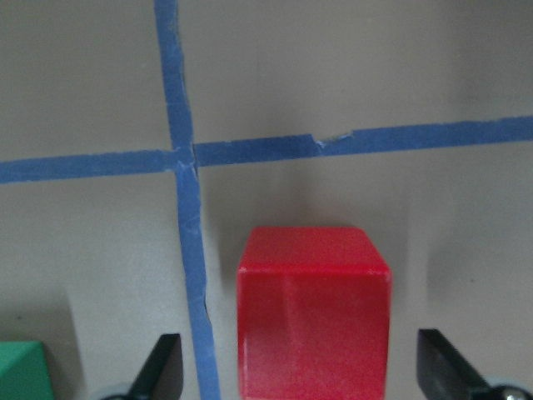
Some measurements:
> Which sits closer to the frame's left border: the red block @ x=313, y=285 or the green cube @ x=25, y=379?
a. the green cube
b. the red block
a
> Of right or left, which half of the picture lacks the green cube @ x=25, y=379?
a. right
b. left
a
